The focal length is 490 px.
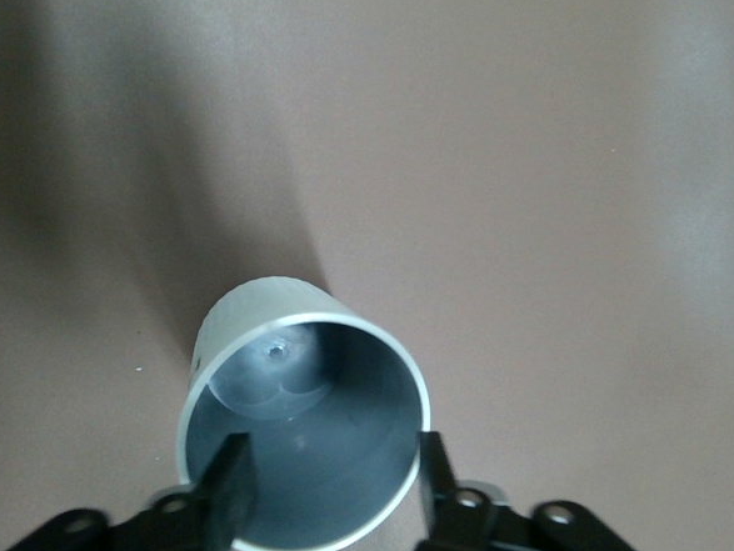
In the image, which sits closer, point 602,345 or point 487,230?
point 487,230

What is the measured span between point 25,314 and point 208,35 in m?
0.148

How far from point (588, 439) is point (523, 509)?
0.059 meters

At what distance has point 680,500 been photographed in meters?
0.319

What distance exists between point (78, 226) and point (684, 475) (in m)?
0.387

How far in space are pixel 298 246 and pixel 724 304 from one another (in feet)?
0.925

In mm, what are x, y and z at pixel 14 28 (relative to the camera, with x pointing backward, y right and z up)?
(-202, -149, 104)

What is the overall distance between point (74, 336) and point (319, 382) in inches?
4.44

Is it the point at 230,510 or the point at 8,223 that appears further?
the point at 8,223

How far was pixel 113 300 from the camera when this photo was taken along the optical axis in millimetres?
217

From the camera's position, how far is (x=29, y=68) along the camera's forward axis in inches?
8.07

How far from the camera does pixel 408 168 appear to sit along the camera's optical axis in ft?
0.825

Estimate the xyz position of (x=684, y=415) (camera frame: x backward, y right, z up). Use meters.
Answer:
(-0.314, 0.208, -0.092)

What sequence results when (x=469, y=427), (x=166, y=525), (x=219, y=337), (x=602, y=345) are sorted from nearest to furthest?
(x=166, y=525) → (x=219, y=337) → (x=469, y=427) → (x=602, y=345)

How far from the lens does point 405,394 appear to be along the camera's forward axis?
7.14 inches

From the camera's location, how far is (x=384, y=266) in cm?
25.2

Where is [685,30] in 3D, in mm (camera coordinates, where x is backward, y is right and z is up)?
(-292, 194, 149)

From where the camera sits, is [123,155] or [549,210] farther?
[549,210]

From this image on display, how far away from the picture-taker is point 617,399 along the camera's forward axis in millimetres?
299

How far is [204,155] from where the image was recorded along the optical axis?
225 mm

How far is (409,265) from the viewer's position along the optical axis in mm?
256

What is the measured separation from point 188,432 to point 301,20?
0.631ft

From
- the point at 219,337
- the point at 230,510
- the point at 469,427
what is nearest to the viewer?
the point at 230,510
